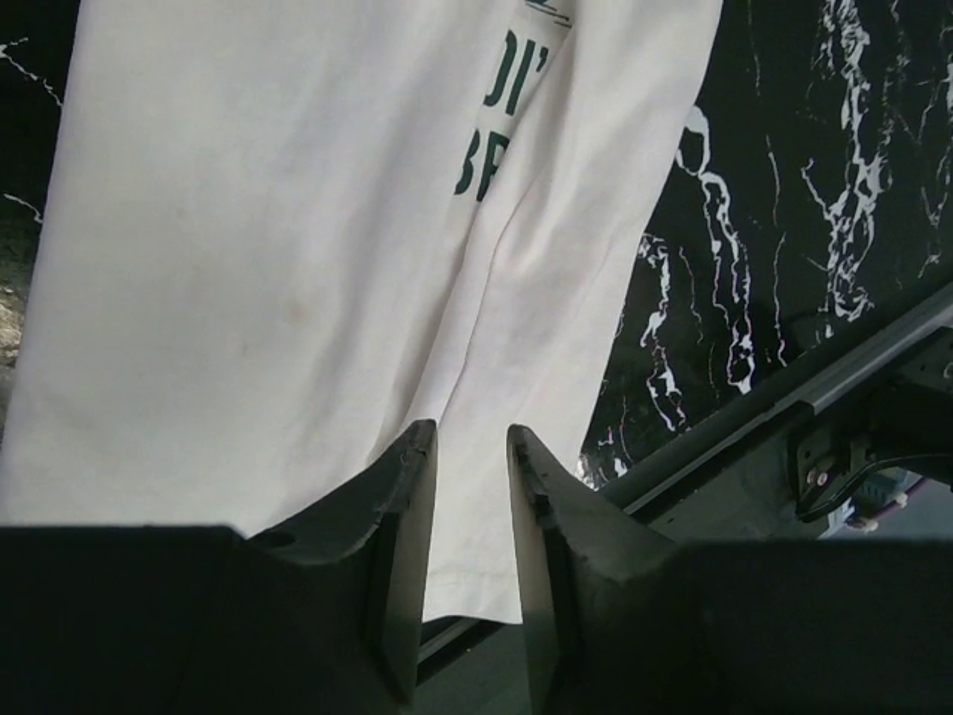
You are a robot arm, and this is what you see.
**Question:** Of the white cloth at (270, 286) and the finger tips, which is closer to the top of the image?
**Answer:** the white cloth at (270, 286)

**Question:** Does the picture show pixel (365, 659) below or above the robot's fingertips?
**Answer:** below

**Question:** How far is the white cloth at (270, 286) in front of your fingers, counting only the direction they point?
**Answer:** 7.9 centimeters

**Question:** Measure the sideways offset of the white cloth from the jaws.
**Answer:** 7.7 centimeters left

